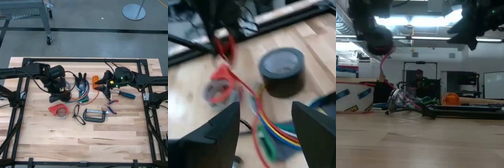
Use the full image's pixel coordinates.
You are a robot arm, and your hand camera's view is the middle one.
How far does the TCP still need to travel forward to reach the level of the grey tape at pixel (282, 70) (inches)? Roughly 8.7 in.
